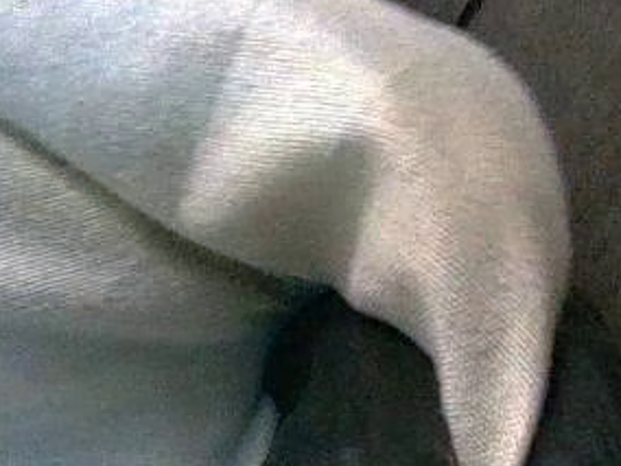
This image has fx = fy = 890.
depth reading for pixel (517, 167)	2.7 in
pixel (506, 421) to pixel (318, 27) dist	1.3 in
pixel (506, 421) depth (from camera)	2.5 in
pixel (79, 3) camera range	2.9 in
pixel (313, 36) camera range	2.7 in
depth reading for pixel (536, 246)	2.6 in
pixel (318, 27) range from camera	2.8 in
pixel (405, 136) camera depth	2.6 in
